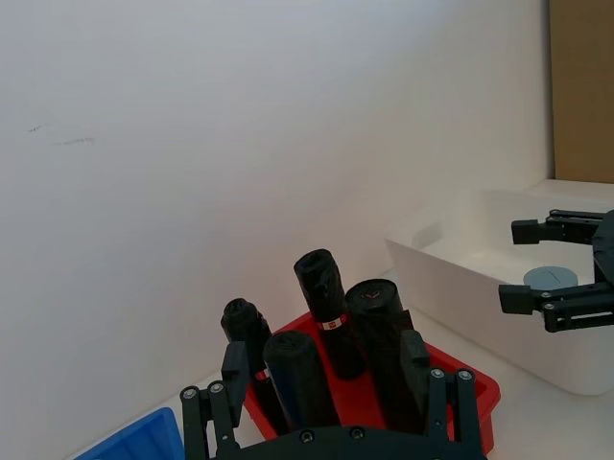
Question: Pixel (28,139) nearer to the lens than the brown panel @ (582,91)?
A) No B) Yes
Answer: B

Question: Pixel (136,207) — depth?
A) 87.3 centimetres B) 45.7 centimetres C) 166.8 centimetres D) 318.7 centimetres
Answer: B

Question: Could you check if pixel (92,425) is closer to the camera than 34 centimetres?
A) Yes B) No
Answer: B

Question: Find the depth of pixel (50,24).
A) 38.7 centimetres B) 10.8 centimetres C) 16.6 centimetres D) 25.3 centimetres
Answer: A

